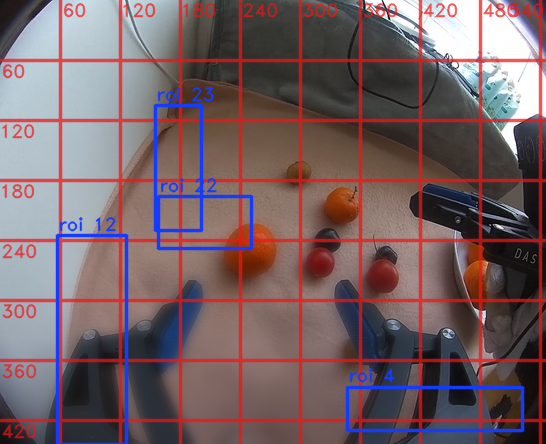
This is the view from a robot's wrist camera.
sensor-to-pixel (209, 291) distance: 15.1 cm.
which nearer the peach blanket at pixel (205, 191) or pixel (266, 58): The peach blanket at pixel (205, 191).
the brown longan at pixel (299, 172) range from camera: 21.3 cm.
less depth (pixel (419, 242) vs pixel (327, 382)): Pixel (327, 382).
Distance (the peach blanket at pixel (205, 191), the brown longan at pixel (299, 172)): 9.7 cm.
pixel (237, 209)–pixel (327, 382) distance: 17.3 cm.
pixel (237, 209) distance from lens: 19.4 cm.
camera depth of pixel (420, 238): 22.9 cm.
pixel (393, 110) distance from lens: 24.8 cm.
